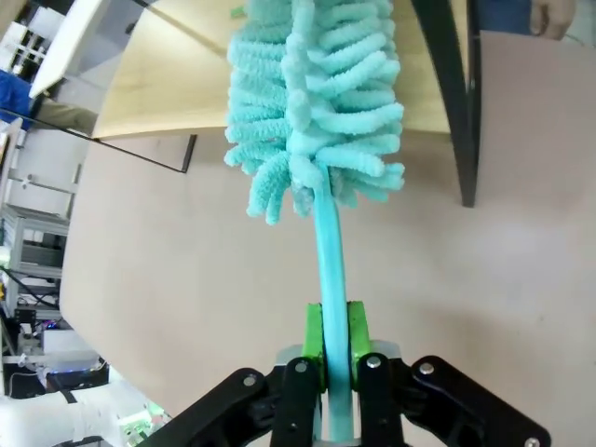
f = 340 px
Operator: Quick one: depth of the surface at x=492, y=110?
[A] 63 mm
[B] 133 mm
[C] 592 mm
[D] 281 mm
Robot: [D] 281 mm
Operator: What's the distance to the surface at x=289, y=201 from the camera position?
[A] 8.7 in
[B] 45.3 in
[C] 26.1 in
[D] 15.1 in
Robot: [D] 15.1 in
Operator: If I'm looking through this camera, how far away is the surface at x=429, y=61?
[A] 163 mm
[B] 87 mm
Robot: [A] 163 mm
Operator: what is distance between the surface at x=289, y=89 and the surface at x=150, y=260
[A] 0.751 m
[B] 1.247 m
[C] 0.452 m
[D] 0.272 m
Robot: [C] 0.452 m
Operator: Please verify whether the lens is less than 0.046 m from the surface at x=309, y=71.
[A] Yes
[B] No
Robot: [B] No
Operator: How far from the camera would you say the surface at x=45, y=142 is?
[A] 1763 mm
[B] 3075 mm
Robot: [B] 3075 mm
